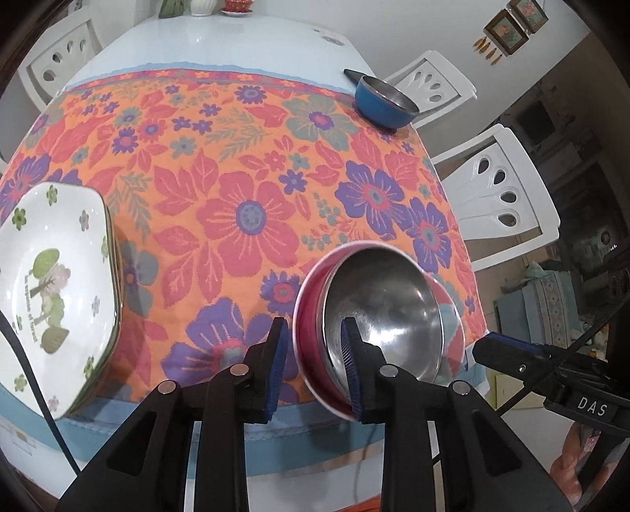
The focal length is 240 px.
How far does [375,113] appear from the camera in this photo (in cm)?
33.6

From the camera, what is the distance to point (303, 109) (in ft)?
1.037

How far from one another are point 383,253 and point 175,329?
16.9 cm

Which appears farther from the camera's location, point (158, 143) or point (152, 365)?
point (158, 143)

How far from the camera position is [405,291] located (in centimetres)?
17.5

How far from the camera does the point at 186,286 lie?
7.10 inches

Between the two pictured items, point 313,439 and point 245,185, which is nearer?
point 313,439

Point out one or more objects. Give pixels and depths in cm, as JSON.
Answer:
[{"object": "pink bowl", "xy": [314, 328], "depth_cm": 12.9}, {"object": "orange flowered cloth", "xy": [244, 177], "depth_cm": 23.6}, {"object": "blue bowl", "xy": [384, 104], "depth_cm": 31.2}]

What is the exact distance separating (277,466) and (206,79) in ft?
1.655

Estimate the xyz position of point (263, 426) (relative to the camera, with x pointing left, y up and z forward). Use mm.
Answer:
(40, -134, 163)

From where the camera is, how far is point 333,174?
0.283 metres

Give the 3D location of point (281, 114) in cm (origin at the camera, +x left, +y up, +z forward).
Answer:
(4.4, 20.9, 29.4)

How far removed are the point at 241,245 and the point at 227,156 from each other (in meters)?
0.109

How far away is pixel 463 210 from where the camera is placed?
1.837 feet

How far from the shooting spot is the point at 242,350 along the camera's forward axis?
18.0 centimetres

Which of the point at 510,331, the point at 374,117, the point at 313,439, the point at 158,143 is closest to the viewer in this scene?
the point at 313,439

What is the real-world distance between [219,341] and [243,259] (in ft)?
0.243

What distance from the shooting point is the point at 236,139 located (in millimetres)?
251
